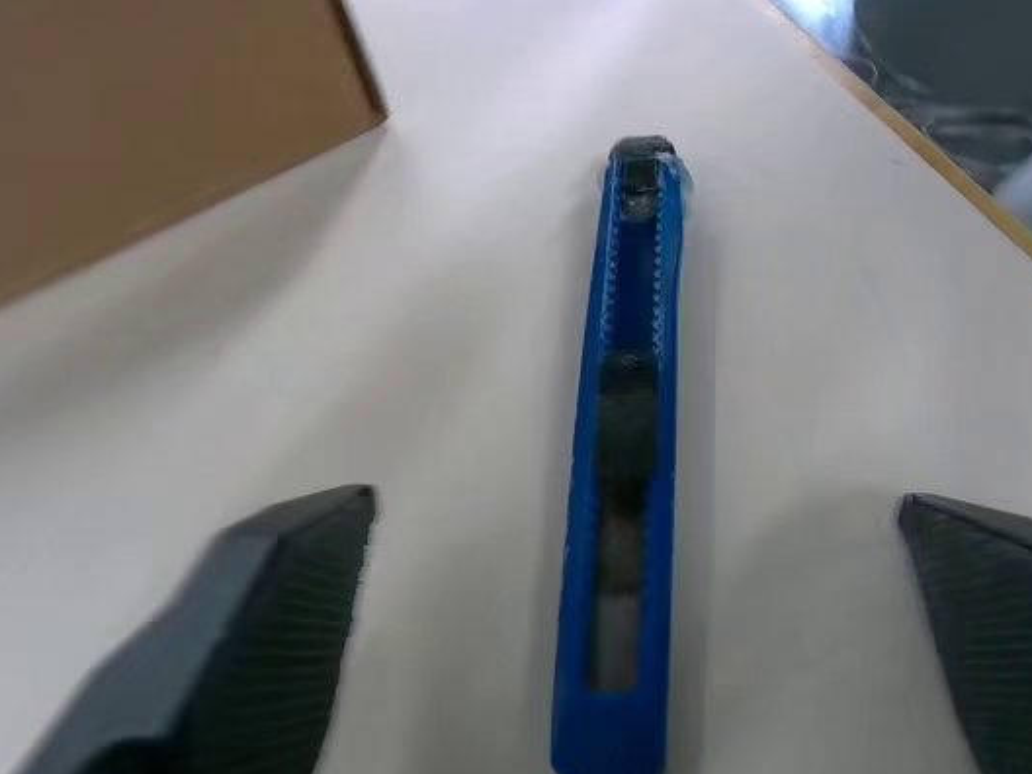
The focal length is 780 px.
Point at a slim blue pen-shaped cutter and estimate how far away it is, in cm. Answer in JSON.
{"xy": [610, 714], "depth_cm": 8.7}
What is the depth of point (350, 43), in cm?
18.0
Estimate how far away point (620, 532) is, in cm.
10.1
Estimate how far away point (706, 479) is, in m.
0.119
